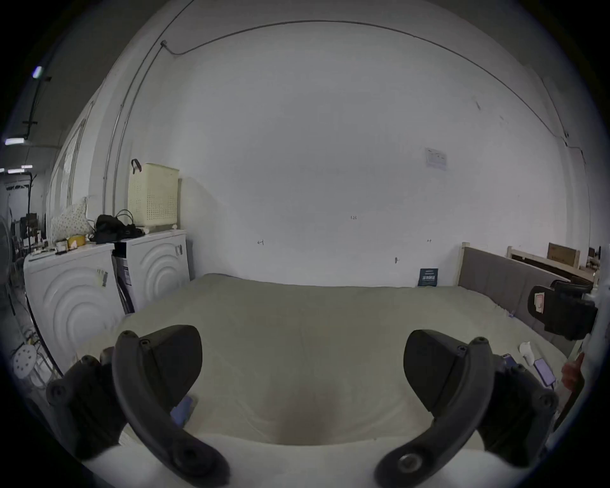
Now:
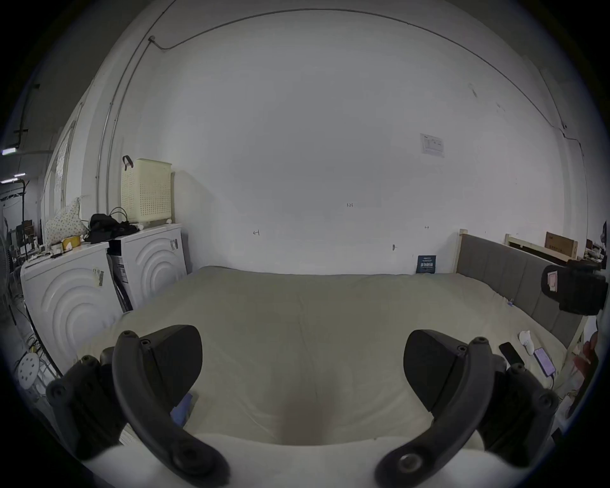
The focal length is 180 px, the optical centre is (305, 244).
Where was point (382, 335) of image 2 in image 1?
[383, 347]
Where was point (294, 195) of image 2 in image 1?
[299, 207]
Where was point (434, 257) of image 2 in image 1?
[436, 270]
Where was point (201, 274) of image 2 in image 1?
[204, 281]
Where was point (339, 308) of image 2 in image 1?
[341, 319]
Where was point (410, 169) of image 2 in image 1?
[413, 182]
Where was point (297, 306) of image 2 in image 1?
[299, 316]
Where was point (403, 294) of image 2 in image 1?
[404, 306]
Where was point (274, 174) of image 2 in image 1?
[279, 185]
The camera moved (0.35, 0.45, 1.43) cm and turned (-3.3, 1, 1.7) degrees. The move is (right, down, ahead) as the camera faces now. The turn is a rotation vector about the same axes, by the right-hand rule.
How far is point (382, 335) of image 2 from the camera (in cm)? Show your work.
Match in image 1: (383, 347)
Lens distortion: too large to triangulate
Depth by eye ≈ 56.4 cm
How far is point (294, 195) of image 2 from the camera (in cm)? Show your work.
Match in image 1: (299, 207)
Lens distortion: small
Corrected for the turn = (299, 207) rotated by (3.3, -1, -1.7) degrees = (294, 196)
Disparity in y = 196 − 195 = 1 px, too small to triangulate
Depth by eye ≈ 115.7 cm
